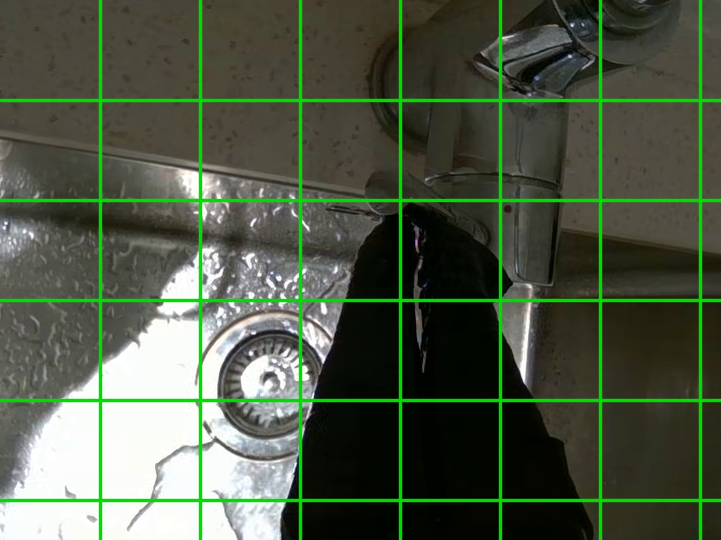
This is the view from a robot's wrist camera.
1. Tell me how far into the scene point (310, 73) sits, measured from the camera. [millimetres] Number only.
222
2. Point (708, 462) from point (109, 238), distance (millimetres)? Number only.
403
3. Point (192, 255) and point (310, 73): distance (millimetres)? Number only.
217
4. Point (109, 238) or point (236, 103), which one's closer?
point (236, 103)
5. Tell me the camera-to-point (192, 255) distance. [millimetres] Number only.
403
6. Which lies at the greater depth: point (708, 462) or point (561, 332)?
point (561, 332)
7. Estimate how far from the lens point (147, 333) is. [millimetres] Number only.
388
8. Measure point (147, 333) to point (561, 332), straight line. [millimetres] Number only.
315
